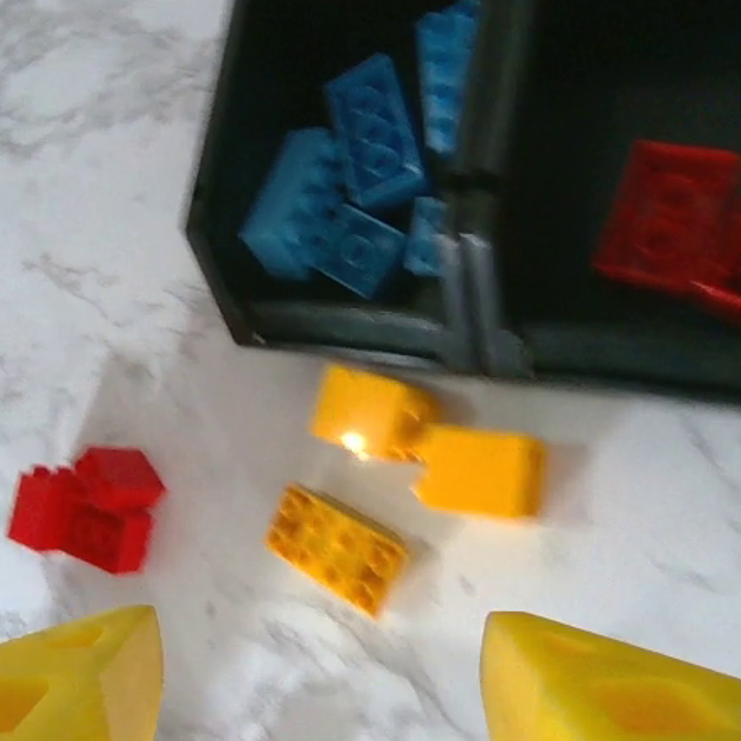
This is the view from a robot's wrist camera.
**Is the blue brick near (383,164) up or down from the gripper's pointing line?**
up

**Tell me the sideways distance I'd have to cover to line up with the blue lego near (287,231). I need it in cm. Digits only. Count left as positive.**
1.7

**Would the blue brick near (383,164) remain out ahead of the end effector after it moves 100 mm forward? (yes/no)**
yes

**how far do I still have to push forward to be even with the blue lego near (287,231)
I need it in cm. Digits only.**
22.3

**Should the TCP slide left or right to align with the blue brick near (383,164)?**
right

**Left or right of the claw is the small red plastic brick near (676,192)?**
right

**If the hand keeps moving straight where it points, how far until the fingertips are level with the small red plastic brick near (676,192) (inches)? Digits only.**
6.6

